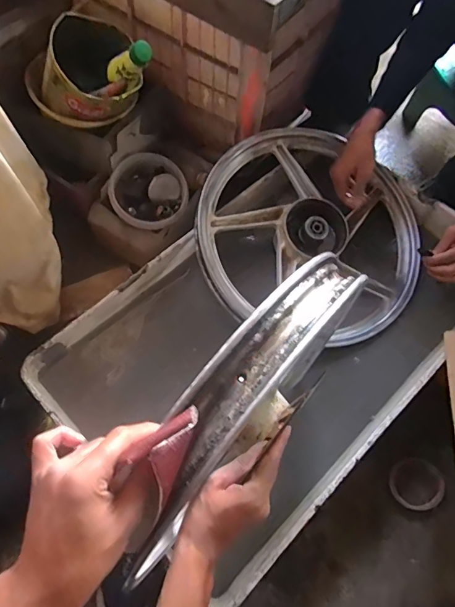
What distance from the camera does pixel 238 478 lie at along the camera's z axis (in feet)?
1.403

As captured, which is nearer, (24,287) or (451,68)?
(24,287)

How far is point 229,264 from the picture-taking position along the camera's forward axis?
35.18 inches

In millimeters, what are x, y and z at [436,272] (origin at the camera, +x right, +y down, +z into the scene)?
(382, -57, 760)

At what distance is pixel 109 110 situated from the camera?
76.9 centimetres

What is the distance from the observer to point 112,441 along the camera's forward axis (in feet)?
1.003

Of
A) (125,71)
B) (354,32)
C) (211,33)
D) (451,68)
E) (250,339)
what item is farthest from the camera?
(451,68)

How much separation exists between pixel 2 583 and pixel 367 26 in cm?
107.0

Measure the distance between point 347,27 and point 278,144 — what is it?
12.10 inches

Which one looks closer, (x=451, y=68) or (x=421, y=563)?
(x=421, y=563)

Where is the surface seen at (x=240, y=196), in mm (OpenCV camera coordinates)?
(27, -218, 846)

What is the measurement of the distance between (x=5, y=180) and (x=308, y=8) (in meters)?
0.602

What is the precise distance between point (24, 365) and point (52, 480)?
454 millimetres

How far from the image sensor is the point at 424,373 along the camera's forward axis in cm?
67.2

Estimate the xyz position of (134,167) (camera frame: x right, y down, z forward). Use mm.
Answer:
(-182, -265, 814)

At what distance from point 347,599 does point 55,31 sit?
101.1 cm

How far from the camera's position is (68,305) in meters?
0.860

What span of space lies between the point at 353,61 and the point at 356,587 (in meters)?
1.016

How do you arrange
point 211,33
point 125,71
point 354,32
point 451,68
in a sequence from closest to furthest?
point 125,71 → point 211,33 → point 354,32 → point 451,68

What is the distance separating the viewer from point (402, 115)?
107.7 centimetres

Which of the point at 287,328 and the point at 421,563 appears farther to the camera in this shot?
the point at 421,563

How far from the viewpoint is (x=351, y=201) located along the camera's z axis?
817 mm

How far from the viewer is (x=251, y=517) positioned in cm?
41.0
